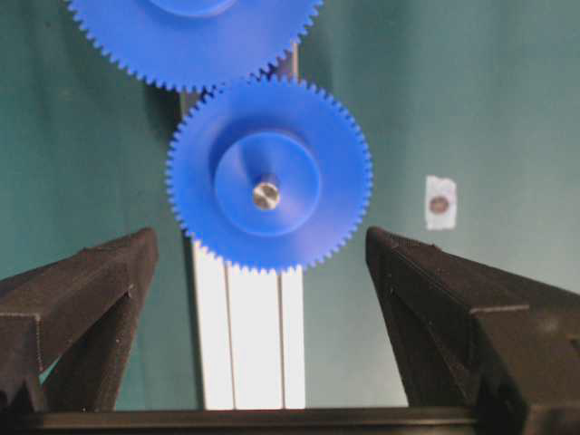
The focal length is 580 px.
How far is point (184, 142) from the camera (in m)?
0.278
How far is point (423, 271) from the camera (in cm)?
12.0
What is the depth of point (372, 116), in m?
0.324
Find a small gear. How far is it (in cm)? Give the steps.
Location: (270, 168)
Opposite edges: (167, 160), (370, 187)
Apparent span = sqrt((370 - 167)^2 + (187 - 160)^2) = 205 px
Real span: about 10.0 cm
Distance from the camera = focal length * real span / apparent span = 580 * 10.0 / 205 = 28.3 cm
